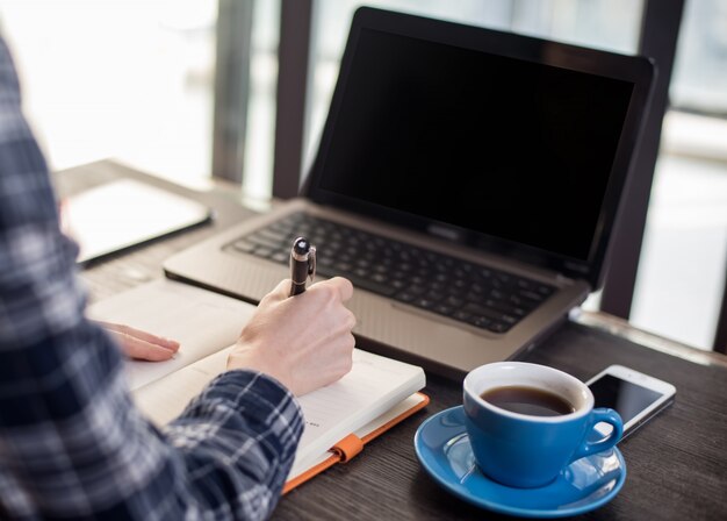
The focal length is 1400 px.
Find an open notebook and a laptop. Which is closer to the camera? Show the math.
Open notebook: pixel (207, 359), depth: about 105.5 cm
Laptop: pixel (453, 188), depth: about 126.3 cm
Compare the depths: 105.5 < 126.3
Answer: open notebook
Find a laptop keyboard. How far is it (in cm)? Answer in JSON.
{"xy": [403, 272], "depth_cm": 123.0}
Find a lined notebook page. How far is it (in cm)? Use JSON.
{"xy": [317, 406], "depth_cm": 100.1}
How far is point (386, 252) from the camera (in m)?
1.261
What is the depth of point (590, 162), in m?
1.194
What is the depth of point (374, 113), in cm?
129.8
